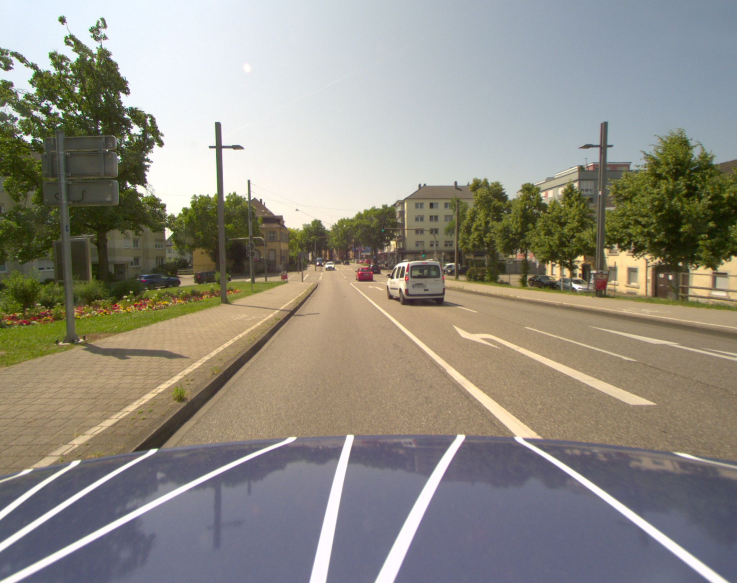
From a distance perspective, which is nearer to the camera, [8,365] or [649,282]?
[8,365]

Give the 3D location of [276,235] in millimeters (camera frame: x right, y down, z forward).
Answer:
(-18710, -11254, 64148)

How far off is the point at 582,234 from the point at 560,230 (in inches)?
137

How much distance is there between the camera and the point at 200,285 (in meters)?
35.1

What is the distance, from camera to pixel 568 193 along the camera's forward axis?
72.4ft

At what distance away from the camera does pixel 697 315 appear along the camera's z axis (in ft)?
33.4

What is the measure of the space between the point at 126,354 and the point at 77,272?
12.0 m

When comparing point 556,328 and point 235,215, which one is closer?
point 556,328

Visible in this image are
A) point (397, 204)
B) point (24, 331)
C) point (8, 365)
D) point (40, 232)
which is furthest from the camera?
point (397, 204)

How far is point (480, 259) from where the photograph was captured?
72.5 m

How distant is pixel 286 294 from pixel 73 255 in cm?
1057

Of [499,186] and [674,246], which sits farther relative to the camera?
[499,186]

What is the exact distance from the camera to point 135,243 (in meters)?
46.7

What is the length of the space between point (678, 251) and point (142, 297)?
24.3m

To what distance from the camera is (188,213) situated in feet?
169

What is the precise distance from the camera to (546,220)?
22.5 metres

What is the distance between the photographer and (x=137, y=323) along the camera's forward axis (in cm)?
915

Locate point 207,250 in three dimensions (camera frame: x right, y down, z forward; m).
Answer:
(-28.19, -7.09, 55.05)

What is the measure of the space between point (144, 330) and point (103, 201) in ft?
11.6

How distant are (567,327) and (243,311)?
10471 mm

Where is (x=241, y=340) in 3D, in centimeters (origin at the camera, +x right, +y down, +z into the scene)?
(-290, 110, 730)

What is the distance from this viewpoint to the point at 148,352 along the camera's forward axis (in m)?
6.11

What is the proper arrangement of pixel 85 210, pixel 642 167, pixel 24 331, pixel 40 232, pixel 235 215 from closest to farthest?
1. pixel 85 210
2. pixel 24 331
3. pixel 642 167
4. pixel 40 232
5. pixel 235 215
